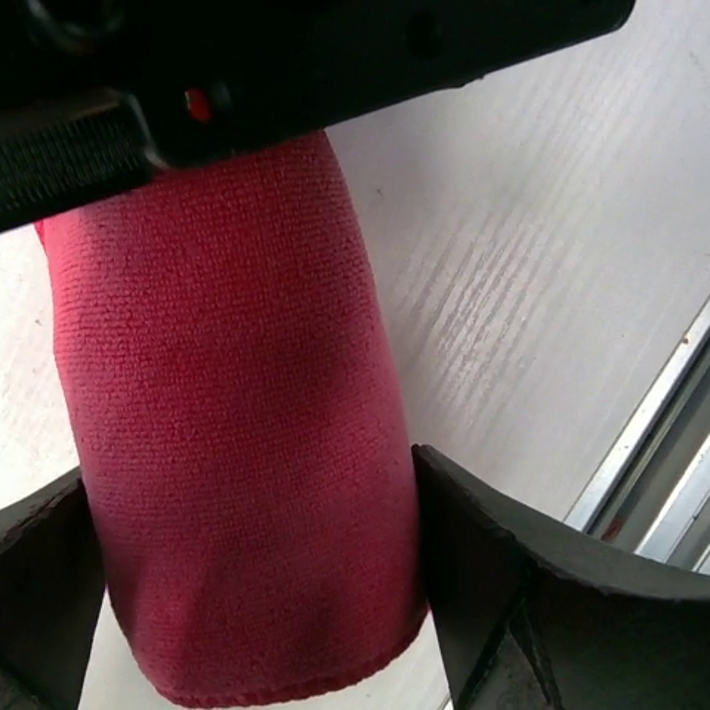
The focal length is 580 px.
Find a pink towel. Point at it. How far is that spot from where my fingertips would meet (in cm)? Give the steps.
Where the fingertips would meet: at (269, 455), depth ≈ 14.8 cm
Pink towel: at (224, 351), depth ≈ 10.1 cm
Ahead = object depth - fingertip depth = 10.1 - 14.8 = -4.7 cm
Right of the fingertips ≈ -0.5 cm
Down from the fingertips ≈ -2.6 cm
Straight-line distance = sqrt(ahead^2 + right^2 + down^2) = sqrt((-4.7)^2 + (-0.5)^2 + (-2.6)^2) = 5.4 cm
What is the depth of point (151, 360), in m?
0.100
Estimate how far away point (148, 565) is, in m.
0.106
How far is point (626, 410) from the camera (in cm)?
16.8
